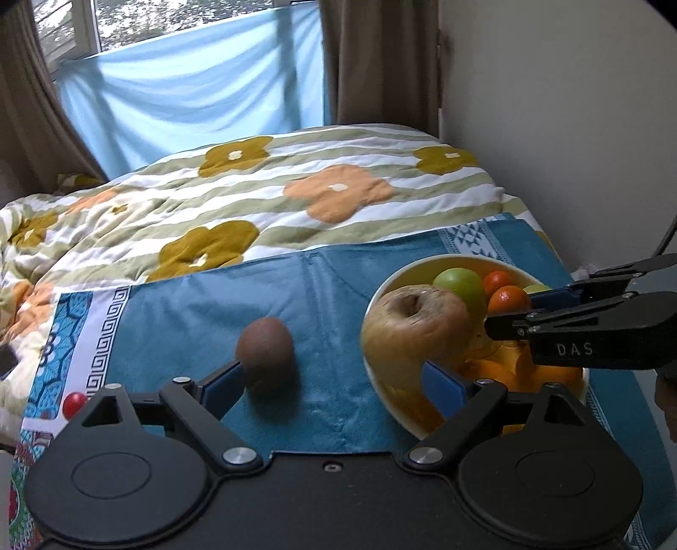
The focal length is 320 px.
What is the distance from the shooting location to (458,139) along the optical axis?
1.159m

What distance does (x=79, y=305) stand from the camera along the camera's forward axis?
1.015 feet

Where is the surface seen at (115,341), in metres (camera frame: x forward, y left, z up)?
(0.276, 0.233, -0.051)

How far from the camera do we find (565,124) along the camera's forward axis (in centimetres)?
60.0

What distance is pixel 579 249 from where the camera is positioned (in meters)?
0.697

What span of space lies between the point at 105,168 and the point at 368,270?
5.279 ft

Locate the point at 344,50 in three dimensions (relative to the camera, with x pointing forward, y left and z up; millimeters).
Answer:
(1003, -45, 985)

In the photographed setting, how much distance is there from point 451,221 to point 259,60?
3.735ft

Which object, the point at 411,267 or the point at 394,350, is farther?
the point at 411,267

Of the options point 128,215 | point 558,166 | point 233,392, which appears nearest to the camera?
point 233,392

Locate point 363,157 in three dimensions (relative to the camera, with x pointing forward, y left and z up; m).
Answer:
(0.921, -0.093, 0.425)

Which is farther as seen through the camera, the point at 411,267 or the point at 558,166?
the point at 558,166

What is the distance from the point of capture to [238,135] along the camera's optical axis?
4.333ft

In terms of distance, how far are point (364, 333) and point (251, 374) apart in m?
0.092

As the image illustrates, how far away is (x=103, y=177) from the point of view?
120.8cm

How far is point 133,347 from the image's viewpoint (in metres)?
0.271

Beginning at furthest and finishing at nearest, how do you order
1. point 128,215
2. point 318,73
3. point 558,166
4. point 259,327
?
point 318,73 > point 128,215 > point 558,166 > point 259,327

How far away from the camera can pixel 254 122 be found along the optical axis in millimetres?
1298

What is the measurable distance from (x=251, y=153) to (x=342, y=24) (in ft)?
2.207

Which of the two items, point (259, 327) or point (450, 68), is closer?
point (259, 327)

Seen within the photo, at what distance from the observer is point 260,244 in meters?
0.659

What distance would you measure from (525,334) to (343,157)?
0.889 meters

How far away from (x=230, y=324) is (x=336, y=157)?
0.794 metres
